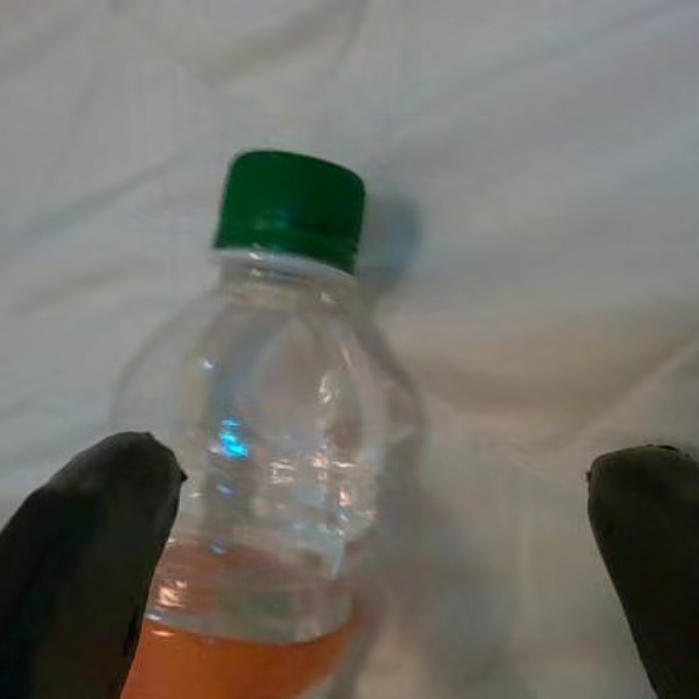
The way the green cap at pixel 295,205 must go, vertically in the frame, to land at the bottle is down.
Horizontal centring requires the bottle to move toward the right.
